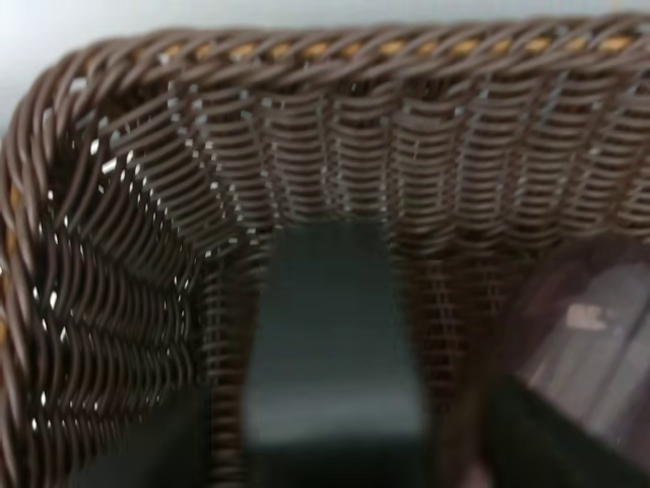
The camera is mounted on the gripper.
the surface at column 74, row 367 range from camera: 164 mm
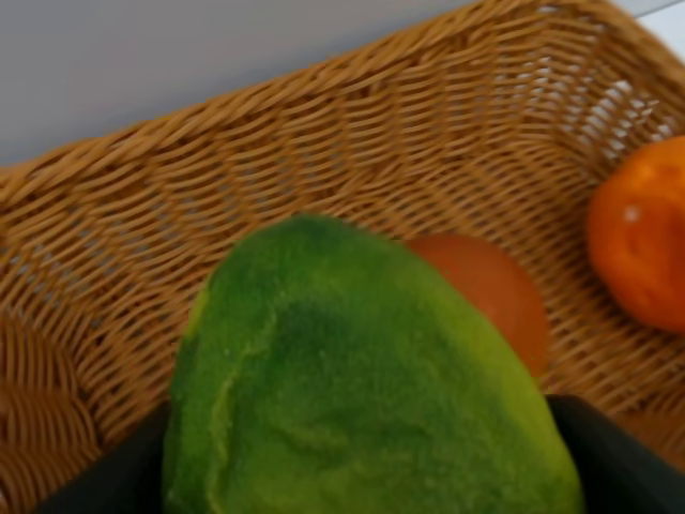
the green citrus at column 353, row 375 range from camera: 69 mm
